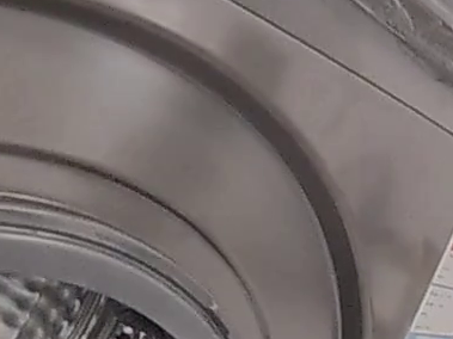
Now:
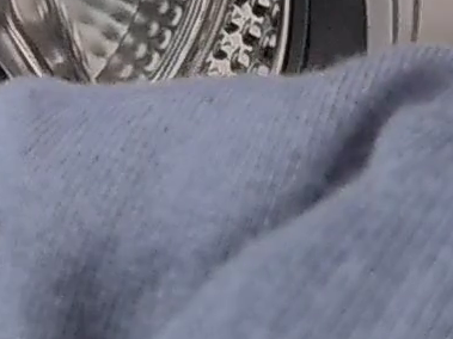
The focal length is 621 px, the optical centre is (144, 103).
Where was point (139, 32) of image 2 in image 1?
[40, 319]
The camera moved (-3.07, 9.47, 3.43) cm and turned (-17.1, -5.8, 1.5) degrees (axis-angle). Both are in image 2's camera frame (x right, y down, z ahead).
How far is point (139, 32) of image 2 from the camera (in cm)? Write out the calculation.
Match in image 1: (40, 319)
Lens distortion: too large to triangulate
Depth ≈ 56.5 cm
